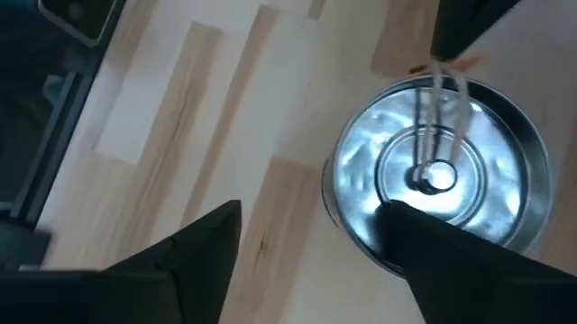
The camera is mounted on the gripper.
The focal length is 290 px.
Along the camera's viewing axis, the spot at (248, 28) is 0.193 m out.
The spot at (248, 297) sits 0.172 m from the camera.
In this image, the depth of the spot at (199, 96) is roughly 0.186 m.
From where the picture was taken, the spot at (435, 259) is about 0.076 m away.
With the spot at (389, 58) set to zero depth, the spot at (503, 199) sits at -0.080 m.
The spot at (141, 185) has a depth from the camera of 0.180 m.
